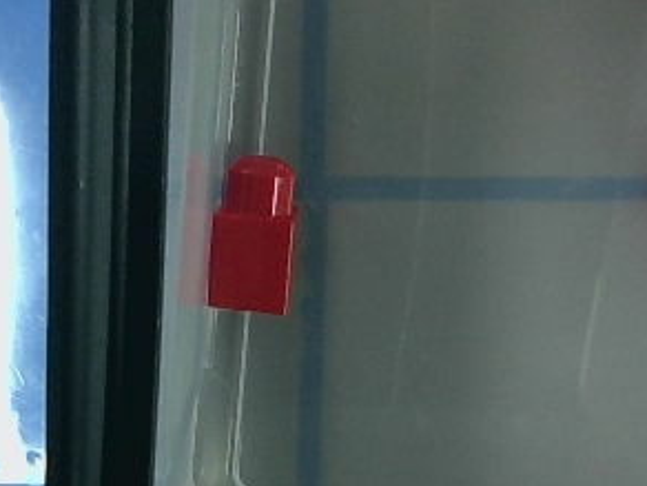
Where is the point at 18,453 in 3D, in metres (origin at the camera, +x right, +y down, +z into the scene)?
(-0.131, 0.091, 0.433)

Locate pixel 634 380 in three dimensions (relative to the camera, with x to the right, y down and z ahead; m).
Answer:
(0.130, 0.058, 0.451)

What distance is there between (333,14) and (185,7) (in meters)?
0.179

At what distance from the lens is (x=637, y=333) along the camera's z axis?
0.447 metres

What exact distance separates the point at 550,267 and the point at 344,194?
0.091 m

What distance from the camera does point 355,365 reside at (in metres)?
0.438

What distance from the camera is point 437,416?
0.446m

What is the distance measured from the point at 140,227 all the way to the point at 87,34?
45 mm

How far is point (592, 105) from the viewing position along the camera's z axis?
16.69 inches

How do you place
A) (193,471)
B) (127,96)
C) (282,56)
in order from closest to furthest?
(127,96) → (282,56) → (193,471)

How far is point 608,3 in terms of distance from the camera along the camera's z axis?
0.416 meters

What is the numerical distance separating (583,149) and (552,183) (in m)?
0.018

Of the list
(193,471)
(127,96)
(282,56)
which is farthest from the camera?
(193,471)

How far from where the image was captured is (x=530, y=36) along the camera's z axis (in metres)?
0.415

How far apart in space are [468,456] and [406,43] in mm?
178

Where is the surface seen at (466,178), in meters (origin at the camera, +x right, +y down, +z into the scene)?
(0.057, -0.026, 0.425)

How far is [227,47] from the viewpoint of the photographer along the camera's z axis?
1.323 ft

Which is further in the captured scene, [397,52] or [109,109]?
[397,52]

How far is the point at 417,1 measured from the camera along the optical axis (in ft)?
1.338

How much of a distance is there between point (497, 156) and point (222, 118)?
0.367 ft

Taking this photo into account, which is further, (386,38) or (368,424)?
(368,424)

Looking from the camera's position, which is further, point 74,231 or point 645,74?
point 645,74

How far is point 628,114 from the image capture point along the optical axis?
1.398 ft
